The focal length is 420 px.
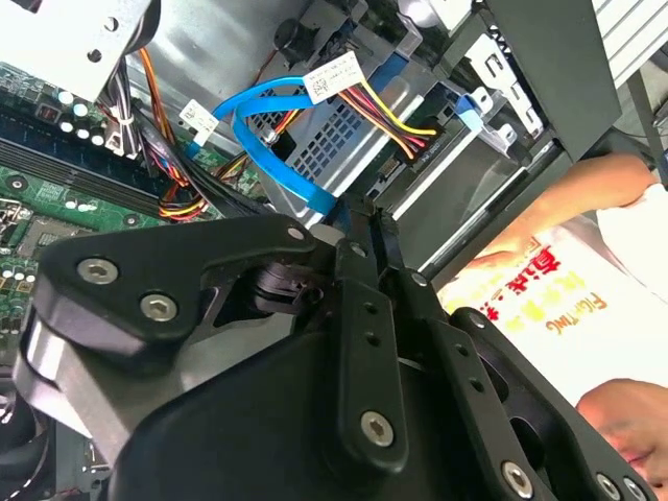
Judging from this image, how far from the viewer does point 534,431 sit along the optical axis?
0.09 m

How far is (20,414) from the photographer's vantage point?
30.0cm

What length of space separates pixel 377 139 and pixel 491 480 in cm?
16.5

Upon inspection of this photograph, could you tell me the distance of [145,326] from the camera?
0.07 meters

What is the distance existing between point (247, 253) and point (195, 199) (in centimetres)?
18.1

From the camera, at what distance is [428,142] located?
19.5 centimetres

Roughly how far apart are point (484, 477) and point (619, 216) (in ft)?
2.45

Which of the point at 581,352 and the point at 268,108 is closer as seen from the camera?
the point at 268,108

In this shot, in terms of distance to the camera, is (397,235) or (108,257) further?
(397,235)

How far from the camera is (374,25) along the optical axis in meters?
0.23

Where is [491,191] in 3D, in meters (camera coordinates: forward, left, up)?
(0.241, -0.093, 0.033)

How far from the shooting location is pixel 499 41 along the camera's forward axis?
0.530 feet

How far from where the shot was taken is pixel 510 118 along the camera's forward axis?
0.699 feet

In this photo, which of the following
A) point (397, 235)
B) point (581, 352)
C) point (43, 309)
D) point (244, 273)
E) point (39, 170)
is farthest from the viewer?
point (581, 352)

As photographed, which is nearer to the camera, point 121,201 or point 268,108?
point 268,108

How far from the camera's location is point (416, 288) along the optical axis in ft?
0.41

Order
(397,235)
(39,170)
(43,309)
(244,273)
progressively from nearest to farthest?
(43,309) → (244,273) → (397,235) → (39,170)

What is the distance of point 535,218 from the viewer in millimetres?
557

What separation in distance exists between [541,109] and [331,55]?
0.404ft

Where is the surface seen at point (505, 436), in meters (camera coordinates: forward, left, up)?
(0.072, -0.031, -0.033)

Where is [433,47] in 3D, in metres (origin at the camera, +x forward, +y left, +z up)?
(0.172, -0.042, 0.084)

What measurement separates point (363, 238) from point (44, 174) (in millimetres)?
233
